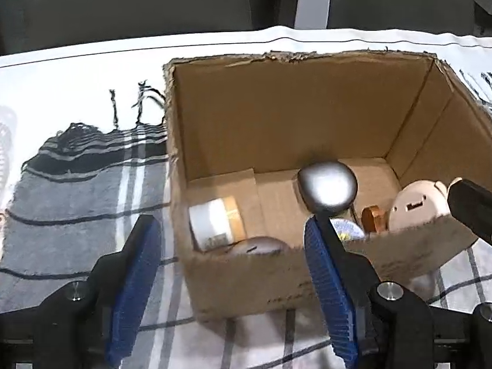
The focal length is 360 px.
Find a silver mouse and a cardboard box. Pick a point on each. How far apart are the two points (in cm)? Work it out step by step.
Silver mouse: at (325, 185), depth ≈ 32.2 cm
Cardboard box: at (248, 122), depth ≈ 29.7 cm
Difference across the image ≈ 9.3 cm
Depth difference = 32.2 − 29.7 = 2.5 cm
Total distance = √(difference across the image² + depth difference²) = √(9.3² + 2.5²) = 9.6 cm
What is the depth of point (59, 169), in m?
0.35
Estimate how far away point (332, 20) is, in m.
0.60
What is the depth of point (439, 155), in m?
0.28
